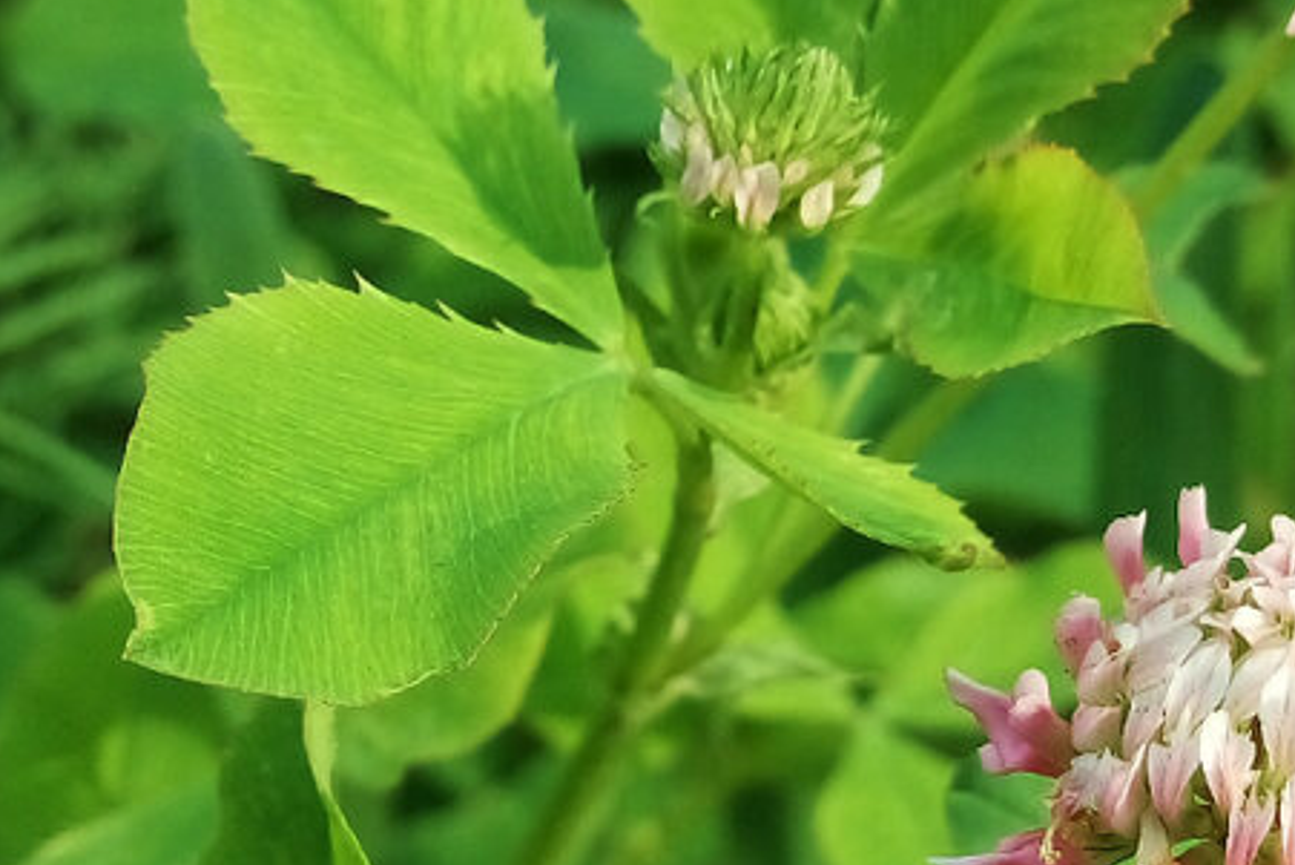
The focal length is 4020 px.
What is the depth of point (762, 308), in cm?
15.4
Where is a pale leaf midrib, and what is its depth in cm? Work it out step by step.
Pixel: (394, 504)
Edges: (165, 630), (618, 375)
Size in pixels = sqrt((618 - 165)^2 + (630 - 375)^2) = 520 px
Physical size: about 1.8 cm
Distance from the camera = focal length * physical size / size in pixels = 4020 * 1.8 / 520 = 13.9 cm
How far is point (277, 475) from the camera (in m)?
0.142
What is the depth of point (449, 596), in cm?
13.9
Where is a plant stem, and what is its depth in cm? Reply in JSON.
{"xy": [587, 768], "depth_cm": 16.4}
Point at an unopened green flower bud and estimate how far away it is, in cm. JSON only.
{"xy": [770, 139], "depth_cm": 14.8}
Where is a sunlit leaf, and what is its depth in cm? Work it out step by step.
Pixel: (351, 489)
Edges: (119, 561), (621, 403)
Size in pixels = sqrt((621 - 119)^2 + (561 - 403)^2) = 526 px
Physical size: about 1.9 cm
Distance from the camera = focal length * physical size / size in pixels = 4020 * 1.9 / 526 = 14.5 cm
